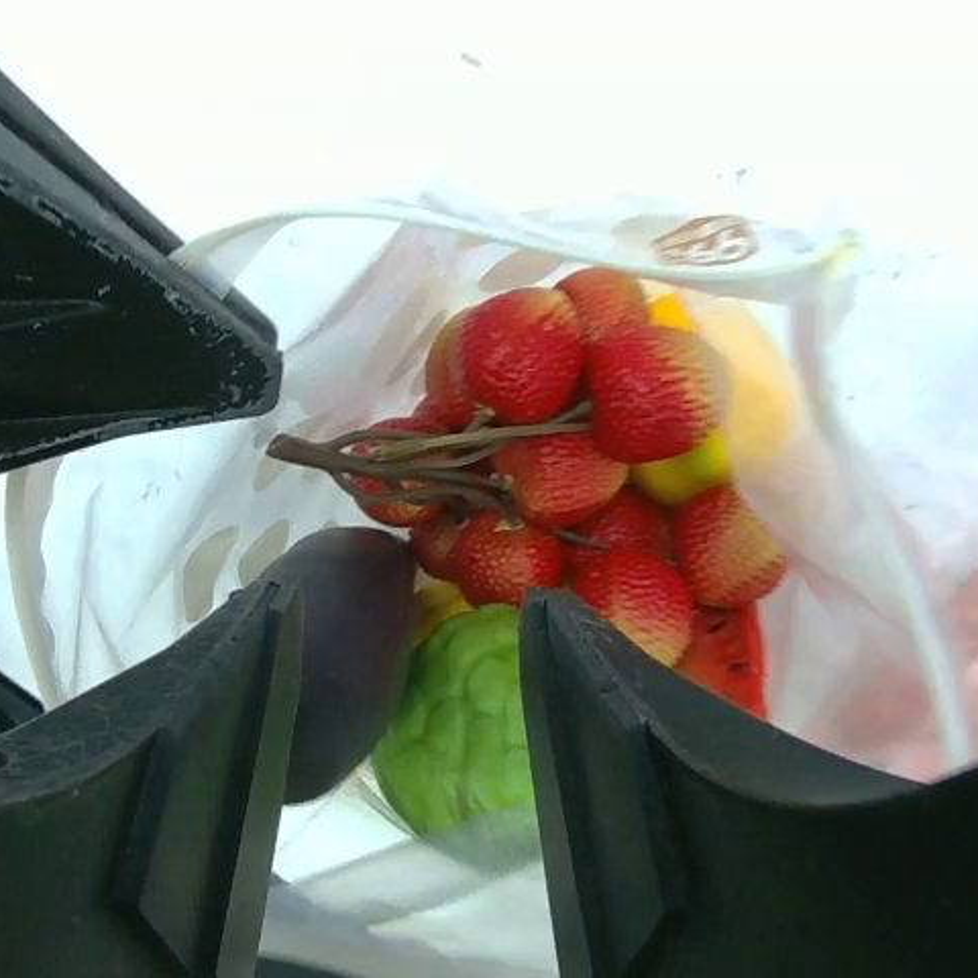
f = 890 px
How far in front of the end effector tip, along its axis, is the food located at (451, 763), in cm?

1.2

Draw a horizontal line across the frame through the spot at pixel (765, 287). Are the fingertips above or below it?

below

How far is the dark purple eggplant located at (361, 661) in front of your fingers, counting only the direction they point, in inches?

0.5

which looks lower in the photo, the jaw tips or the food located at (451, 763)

the food located at (451, 763)

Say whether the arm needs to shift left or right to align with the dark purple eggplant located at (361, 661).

left

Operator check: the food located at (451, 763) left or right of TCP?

right

